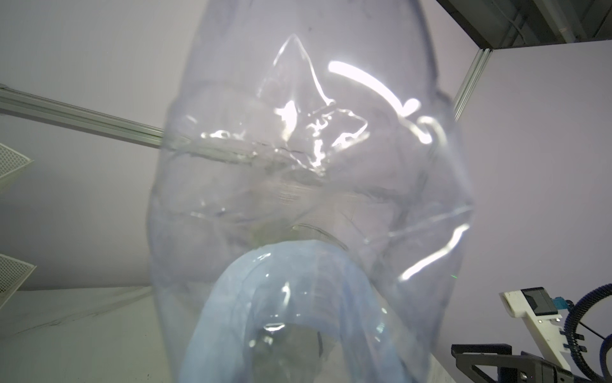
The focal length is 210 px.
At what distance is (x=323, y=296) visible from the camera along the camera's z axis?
5.12 inches

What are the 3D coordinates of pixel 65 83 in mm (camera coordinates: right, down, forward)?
(-438, -183, 401)

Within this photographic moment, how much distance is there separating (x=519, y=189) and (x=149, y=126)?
1.009 m

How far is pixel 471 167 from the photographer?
2.488 feet

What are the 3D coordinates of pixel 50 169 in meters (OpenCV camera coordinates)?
(-0.510, -0.036, 0.438)

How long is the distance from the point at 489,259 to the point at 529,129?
1.268 ft

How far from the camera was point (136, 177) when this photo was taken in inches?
19.80

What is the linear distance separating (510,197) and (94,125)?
1081 millimetres

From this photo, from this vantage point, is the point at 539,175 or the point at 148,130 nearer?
the point at 148,130

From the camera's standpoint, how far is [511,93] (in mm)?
690

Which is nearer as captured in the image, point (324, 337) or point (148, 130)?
point (324, 337)

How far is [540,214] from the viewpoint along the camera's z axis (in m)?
0.599

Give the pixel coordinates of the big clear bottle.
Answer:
(298, 166)

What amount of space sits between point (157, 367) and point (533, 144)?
109.4 centimetres

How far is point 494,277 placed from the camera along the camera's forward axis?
2.176 ft

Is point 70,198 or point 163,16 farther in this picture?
point 70,198

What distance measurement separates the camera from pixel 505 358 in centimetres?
26.3

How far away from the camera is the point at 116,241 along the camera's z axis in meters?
0.538
